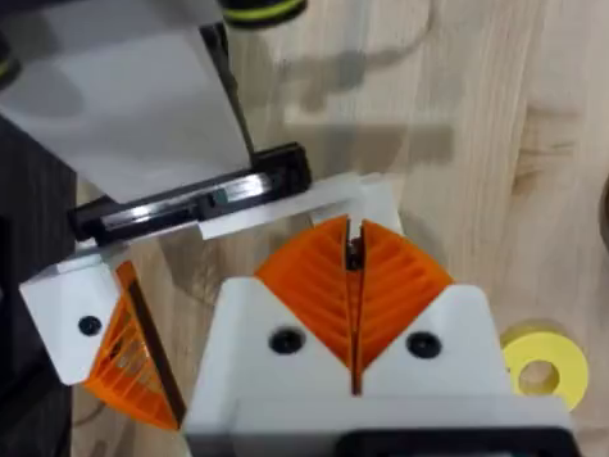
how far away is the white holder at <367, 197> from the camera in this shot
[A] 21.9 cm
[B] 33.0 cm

A

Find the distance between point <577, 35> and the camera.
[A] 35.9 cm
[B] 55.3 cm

A

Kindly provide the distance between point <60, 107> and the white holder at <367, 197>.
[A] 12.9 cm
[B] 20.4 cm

A

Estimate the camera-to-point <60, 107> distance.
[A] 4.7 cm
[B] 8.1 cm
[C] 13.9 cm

C

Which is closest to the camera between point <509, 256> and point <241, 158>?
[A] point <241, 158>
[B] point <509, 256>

A

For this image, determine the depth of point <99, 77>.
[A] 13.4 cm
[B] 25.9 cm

A

